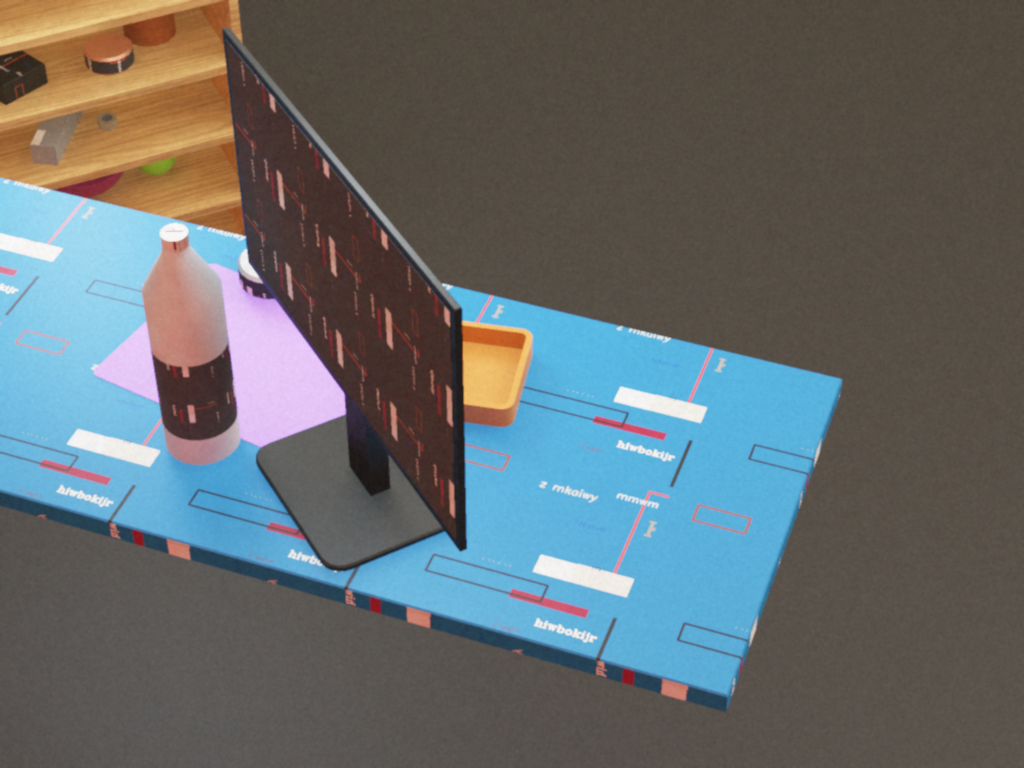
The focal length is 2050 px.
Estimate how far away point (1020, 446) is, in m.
3.512
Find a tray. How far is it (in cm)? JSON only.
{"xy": [494, 372], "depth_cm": 249.5}
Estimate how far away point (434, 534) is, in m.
2.297
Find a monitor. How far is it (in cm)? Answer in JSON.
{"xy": [356, 336], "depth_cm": 214.3}
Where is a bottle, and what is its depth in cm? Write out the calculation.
Location: (190, 352)
Opposite edges: (151, 349), (228, 338)
Apparent span = √((228 − 151)² + (349 − 338)²) = 78 px
True span ≈ 8.5 cm
Distance = focal length × true span / apparent span = 2050 × 8.5 / 78 = 223.4 cm
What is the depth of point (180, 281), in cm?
221.4
